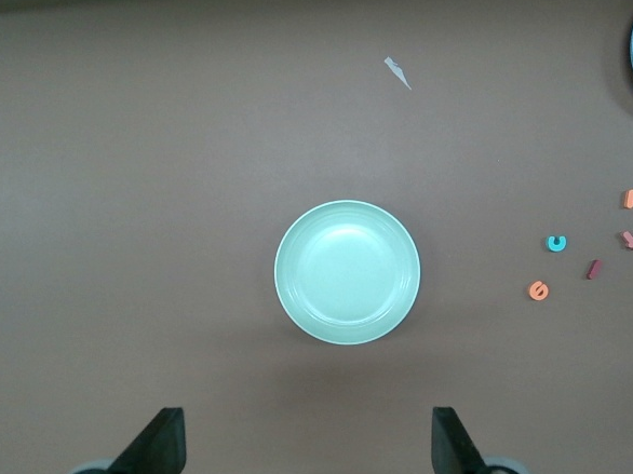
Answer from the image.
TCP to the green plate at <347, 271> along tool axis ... 16.6 inches
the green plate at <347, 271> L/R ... right
